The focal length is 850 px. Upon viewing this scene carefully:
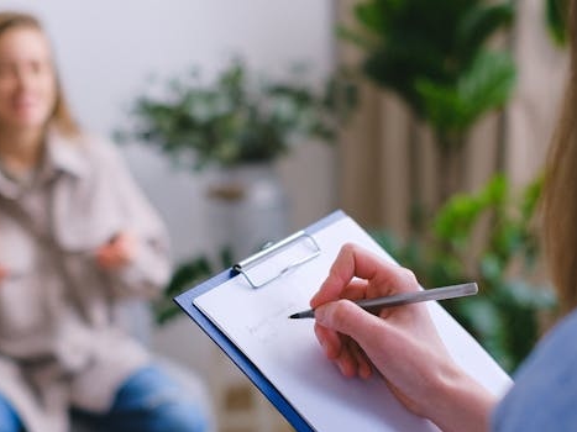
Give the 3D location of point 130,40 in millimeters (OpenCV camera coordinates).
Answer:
(-435, -484, 2327)

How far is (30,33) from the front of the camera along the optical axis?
1664 mm

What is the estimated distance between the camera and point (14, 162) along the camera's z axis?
1725 mm

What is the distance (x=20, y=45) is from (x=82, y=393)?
0.69m

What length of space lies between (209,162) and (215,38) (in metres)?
0.58

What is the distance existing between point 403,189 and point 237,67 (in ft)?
2.68

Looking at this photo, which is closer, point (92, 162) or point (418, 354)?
point (418, 354)

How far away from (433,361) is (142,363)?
1.05m

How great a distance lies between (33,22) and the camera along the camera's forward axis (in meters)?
1.71

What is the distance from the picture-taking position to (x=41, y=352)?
5.52ft

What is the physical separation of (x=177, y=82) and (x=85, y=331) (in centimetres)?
73

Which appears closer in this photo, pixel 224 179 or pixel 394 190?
pixel 224 179

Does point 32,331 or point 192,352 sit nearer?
point 32,331

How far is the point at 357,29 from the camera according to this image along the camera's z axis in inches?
106

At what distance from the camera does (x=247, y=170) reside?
7.24ft

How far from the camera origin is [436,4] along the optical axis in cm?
215

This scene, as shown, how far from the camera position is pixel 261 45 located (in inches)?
104

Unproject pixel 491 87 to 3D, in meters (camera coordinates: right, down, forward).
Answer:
(0.48, -0.31, 2.04)

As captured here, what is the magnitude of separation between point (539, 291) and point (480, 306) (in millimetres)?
176

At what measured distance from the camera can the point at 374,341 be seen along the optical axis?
78 cm

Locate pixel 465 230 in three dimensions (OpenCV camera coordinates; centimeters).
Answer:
(42, 3, 205)

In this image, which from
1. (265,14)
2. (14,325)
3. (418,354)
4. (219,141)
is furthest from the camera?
(265,14)

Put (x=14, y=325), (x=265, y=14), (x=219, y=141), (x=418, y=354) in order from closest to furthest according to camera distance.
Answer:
(x=418, y=354) → (x=14, y=325) → (x=219, y=141) → (x=265, y=14)
